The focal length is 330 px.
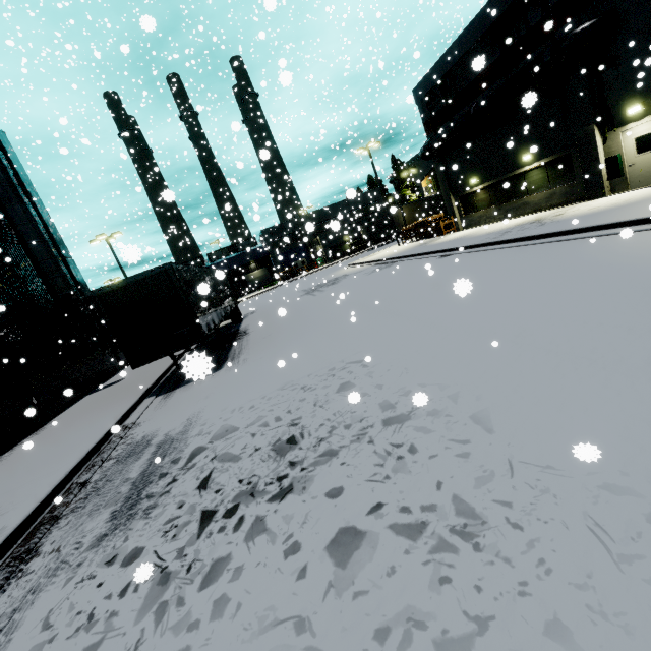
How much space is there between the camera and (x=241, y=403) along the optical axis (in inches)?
297

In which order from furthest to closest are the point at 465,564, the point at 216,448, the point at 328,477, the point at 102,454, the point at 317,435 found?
the point at 102,454 > the point at 216,448 > the point at 317,435 > the point at 328,477 > the point at 465,564

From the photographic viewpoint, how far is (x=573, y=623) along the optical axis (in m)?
1.92

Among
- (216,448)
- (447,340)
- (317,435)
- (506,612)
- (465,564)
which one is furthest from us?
(447,340)

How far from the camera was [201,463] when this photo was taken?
5.50 m

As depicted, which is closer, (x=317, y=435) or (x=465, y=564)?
(x=465, y=564)

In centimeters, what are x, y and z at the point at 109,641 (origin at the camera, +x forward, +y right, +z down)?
(294, -195, 285)

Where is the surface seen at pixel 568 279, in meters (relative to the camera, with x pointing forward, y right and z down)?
(7.33, 5.46, -1.04)

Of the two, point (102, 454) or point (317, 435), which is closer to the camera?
point (317, 435)

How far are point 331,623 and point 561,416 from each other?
2.97 meters

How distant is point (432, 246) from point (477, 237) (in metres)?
4.05

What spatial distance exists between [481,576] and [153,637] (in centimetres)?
281

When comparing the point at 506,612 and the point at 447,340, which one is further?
the point at 447,340

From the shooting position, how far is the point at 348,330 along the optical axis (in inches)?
404

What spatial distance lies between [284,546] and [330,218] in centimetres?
6435

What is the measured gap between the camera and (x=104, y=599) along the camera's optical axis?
3.44 meters

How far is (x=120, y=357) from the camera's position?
20703 mm

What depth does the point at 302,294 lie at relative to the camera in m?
26.1

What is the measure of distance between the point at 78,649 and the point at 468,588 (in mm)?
3523

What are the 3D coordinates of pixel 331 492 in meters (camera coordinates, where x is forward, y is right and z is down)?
(3.69, 0.06, 1.89)

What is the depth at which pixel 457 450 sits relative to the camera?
3.58 meters

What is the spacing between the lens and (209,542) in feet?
12.0

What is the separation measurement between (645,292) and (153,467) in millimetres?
9124
